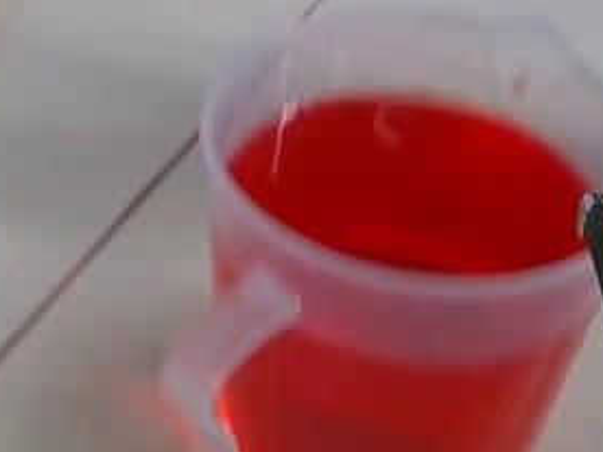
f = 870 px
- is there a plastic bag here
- No
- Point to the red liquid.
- (420, 186)
